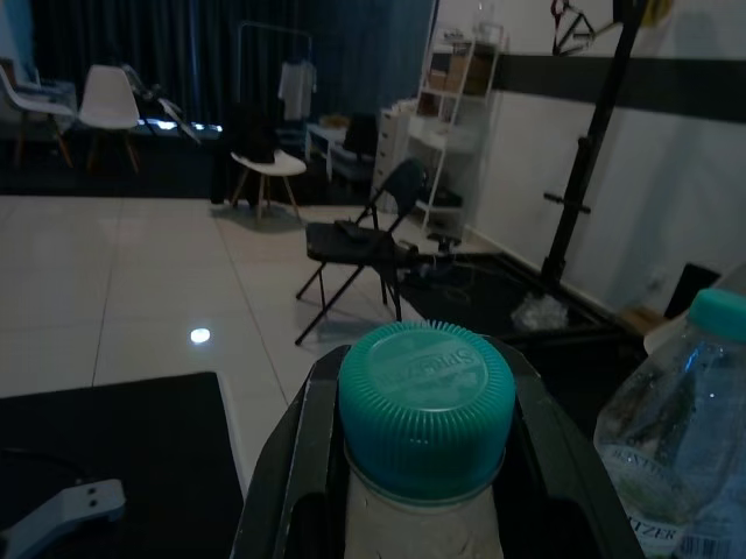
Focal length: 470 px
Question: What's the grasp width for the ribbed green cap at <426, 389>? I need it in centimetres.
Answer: Looks like 2.5 cm.

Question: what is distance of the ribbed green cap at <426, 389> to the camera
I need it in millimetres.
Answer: It's roughly 69 mm from the lens.

